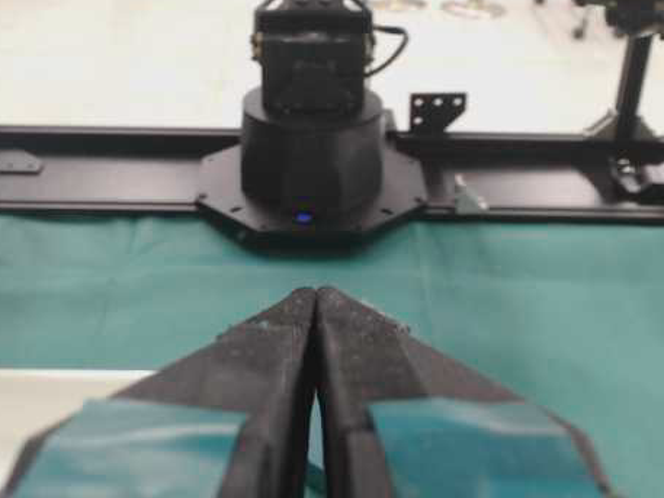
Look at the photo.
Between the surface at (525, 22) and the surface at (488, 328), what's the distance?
Around 123.9 inches
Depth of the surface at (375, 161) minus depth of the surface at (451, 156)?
Around -6.2 inches
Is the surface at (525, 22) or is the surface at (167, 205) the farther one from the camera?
The surface at (525, 22)
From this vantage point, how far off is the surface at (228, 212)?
Around 31.1 inches
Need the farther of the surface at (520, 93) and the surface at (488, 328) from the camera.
The surface at (520, 93)
